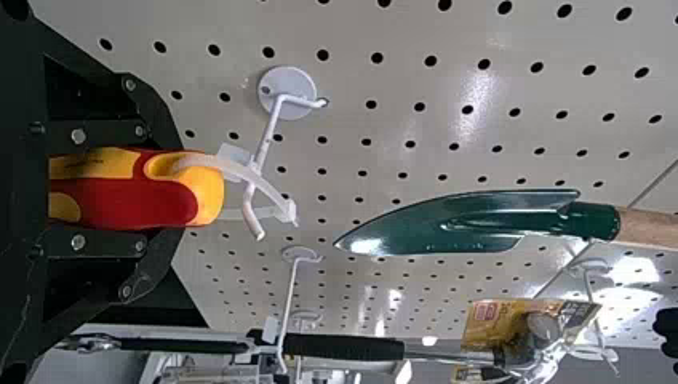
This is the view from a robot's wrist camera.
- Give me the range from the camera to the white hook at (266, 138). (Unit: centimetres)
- about 17.9 centimetres
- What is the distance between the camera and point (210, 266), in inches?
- about 14.1 inches
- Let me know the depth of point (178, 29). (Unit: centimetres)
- about 17.7 centimetres
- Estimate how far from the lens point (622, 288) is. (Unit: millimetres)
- about 377 millimetres
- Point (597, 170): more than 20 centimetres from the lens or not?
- yes
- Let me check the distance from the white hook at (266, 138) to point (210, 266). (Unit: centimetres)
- about 23.0 centimetres
